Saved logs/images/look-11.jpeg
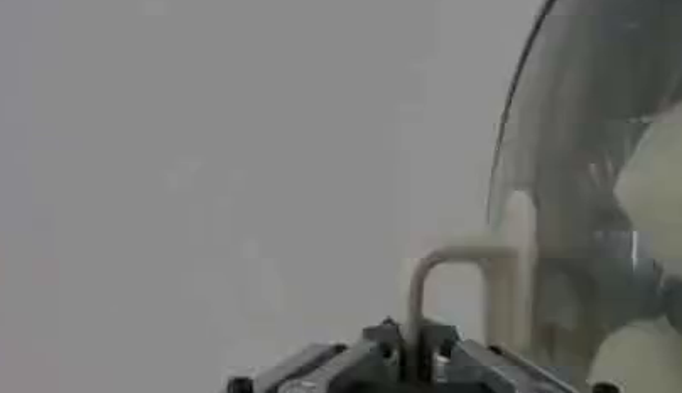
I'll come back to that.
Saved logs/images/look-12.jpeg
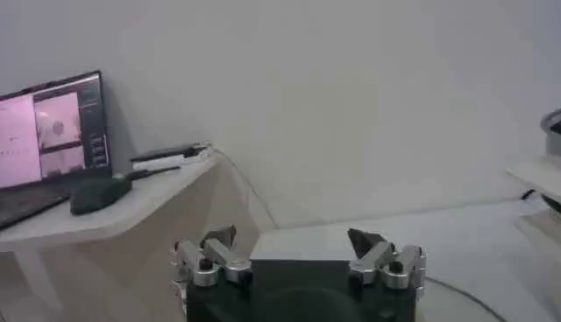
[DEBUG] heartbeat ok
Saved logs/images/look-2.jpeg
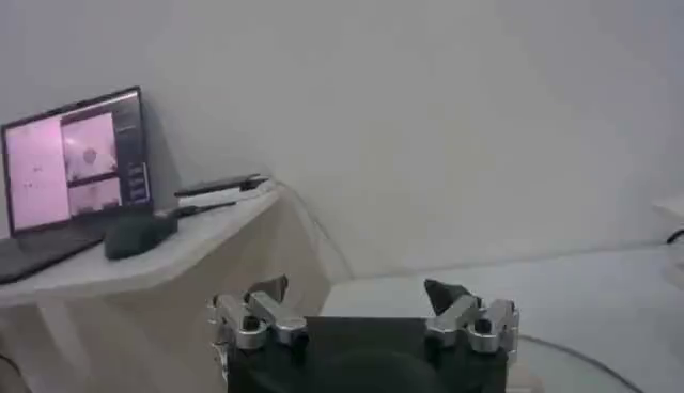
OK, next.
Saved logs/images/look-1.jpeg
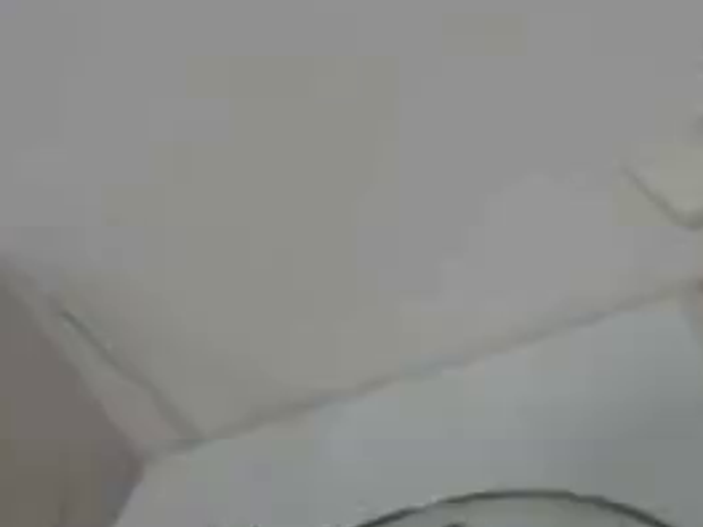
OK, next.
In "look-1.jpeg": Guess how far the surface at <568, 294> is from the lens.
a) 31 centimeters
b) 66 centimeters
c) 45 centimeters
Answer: b
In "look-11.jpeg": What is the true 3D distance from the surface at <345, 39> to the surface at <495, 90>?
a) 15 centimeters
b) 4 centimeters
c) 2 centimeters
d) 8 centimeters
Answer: a
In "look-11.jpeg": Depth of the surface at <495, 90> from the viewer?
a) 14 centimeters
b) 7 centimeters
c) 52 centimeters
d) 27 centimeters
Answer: c
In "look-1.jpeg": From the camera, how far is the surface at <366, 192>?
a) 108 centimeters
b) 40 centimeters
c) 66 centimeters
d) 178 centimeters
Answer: c
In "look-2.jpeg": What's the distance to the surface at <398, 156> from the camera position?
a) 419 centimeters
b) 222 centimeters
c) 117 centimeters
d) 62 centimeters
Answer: d
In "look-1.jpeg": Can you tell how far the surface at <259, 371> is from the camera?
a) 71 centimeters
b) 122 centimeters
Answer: a
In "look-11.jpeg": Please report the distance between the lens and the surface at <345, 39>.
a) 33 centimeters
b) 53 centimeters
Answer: b
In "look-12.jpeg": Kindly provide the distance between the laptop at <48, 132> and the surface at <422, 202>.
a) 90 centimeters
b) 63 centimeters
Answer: a
